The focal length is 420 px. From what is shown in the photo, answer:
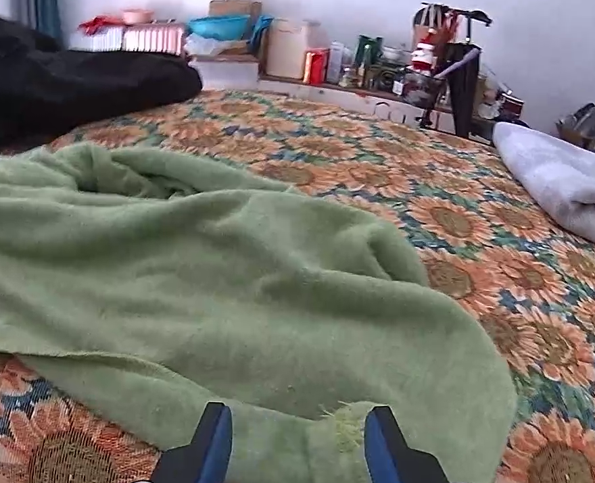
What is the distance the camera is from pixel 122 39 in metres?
2.22

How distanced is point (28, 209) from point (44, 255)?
29mm

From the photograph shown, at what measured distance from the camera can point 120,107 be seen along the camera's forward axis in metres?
0.47

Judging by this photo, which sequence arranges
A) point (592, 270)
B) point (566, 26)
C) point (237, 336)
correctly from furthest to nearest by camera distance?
1. point (566, 26)
2. point (592, 270)
3. point (237, 336)

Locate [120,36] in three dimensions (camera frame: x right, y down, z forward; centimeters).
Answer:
(-111.2, -135.8, 223.8)

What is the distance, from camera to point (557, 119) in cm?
235.6

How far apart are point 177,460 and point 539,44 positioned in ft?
9.69

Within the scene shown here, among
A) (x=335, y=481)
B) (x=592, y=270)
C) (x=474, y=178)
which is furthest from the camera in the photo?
(x=474, y=178)

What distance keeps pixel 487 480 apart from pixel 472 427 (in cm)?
2.4

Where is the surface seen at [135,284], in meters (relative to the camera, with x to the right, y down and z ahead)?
(-0.078, 0.019, 0.187)

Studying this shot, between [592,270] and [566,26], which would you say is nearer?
[592,270]

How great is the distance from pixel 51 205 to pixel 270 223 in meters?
0.12

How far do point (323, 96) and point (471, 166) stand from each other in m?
1.84

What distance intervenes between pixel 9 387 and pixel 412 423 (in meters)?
0.19

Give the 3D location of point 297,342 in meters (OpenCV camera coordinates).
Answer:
(0.000, 0.041, 0.164)

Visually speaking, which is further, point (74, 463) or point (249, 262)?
point (249, 262)

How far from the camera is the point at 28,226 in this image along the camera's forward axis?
0.19m

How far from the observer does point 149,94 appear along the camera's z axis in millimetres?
492

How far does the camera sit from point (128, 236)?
0.631 feet

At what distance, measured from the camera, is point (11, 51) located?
1.199ft

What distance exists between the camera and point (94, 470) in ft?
0.43

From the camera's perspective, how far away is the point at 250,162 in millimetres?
392

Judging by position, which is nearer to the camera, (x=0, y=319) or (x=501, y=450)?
(x=501, y=450)
